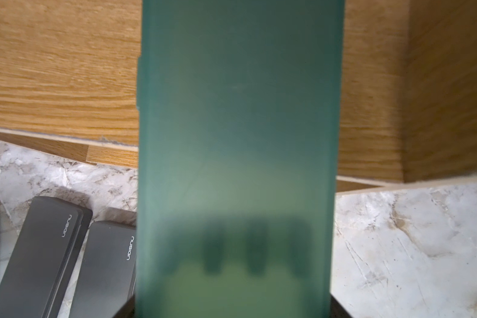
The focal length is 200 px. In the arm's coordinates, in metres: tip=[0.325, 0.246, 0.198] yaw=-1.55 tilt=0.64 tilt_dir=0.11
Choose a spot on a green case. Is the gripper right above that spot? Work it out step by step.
Green case: at (240, 67)
Spot straight below the gripper: (235, 285)
Gap right in the image ≈ 0.005 m
Gap up in the image ≈ 0.079 m
Image right, in the arm's axes = (cos(yaw), sin(yaw)) = (cos(-1.55), sin(-1.55)) = (0.021, -1.000)
Image up, in the arm's axes = (-sin(yaw), cos(yaw)) = (1.000, 0.021)
Move = gap right × image right + gap up × image up = 0.005 × (0.021, -1.000) + 0.079 × (1.000, 0.021) = (0.079, -0.003) m
Goal = tip + move = (0.325, 0.246) + (0.079, -0.003) = (0.404, 0.243) m
Length of the move = √(0.079² + (-0.003)²) = 0.079 m
Lined up (within 0.02 m)? 0.079 ≥ 0.02, so no
